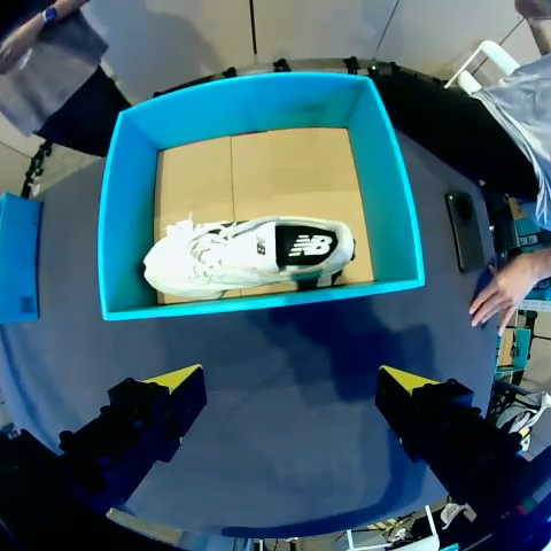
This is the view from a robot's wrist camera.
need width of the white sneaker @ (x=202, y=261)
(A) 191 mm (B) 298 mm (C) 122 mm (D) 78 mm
(D) 78 mm
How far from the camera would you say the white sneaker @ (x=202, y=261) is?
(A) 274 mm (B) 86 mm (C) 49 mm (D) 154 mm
(A) 274 mm
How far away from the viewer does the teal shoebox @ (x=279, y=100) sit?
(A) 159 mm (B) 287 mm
(B) 287 mm
